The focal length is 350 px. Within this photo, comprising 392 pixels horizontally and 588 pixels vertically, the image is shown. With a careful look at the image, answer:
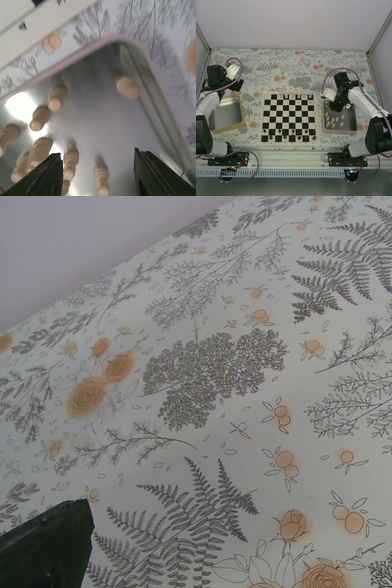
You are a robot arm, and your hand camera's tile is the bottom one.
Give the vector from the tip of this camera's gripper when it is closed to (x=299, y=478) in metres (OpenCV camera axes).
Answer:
(0.054, 0.025, 0.140)

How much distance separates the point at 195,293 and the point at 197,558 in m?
0.235

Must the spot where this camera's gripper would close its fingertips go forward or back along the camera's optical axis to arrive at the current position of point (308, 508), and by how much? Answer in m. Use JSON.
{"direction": "forward", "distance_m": 0.129}

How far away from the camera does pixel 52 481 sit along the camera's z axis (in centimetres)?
31.8

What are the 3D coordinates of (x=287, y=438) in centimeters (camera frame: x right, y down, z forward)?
(6.6, 3.3, 25.0)

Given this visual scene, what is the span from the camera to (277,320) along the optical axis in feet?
0.976

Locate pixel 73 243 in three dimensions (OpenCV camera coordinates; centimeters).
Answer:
(-12.8, -15.8, 39.5)

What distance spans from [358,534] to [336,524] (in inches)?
0.55

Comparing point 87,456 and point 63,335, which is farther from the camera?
point 63,335

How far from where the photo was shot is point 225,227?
376 millimetres

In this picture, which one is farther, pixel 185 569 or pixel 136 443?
pixel 136 443

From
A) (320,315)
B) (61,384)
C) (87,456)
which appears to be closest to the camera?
(320,315)

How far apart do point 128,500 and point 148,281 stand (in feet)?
0.739

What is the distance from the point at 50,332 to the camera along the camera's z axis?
16.10 inches

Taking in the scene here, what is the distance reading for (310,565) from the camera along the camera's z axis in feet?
0.684

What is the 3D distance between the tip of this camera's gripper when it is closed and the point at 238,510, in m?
0.156

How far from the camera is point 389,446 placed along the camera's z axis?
0.714ft

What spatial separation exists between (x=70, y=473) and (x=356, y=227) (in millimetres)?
335

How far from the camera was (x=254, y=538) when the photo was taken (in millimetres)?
229

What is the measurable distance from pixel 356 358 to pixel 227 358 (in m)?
0.106

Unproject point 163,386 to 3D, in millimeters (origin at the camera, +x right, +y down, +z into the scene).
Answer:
(-27, -5, 315)

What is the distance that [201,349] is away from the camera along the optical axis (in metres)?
0.316

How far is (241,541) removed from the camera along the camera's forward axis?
232mm

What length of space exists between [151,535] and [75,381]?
0.172m

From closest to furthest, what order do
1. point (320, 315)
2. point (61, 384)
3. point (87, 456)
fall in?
1. point (320, 315)
2. point (87, 456)
3. point (61, 384)

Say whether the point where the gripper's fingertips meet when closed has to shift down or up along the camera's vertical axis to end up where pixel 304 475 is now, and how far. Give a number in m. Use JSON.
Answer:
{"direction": "down", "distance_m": 0.022}
